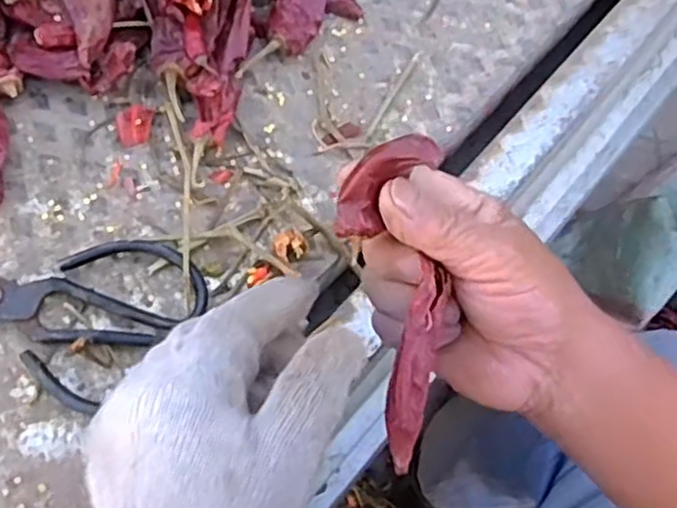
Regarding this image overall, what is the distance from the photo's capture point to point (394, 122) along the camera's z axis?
49.7cm

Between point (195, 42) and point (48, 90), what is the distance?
0.109 meters

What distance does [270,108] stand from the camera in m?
0.490

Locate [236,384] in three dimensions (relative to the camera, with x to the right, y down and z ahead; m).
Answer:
(-0.041, 0.052, 0.282)

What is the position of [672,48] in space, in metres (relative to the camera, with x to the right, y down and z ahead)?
(0.405, -0.249, 0.856)

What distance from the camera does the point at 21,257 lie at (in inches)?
16.98

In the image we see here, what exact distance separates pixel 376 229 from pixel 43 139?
0.273 metres

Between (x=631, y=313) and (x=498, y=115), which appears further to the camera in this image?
(x=631, y=313)

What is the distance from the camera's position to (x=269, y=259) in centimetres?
42.9

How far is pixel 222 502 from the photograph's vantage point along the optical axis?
261mm

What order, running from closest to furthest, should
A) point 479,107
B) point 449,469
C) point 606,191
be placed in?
point 479,107 < point 449,469 < point 606,191

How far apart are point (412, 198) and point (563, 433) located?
0.136 metres

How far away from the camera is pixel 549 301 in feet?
1.009

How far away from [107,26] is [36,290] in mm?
178

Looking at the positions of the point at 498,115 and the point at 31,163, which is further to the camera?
the point at 498,115

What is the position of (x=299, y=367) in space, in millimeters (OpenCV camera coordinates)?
(-15, 45, 278)

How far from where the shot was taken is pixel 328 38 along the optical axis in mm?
519

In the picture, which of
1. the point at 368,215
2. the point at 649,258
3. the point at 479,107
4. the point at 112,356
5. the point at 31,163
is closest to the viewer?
the point at 368,215

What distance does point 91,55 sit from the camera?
0.454 m

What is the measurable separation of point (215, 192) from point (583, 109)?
0.283 m

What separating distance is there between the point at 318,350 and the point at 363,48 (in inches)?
12.19

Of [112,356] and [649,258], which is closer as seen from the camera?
[112,356]

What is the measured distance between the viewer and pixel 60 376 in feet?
1.323
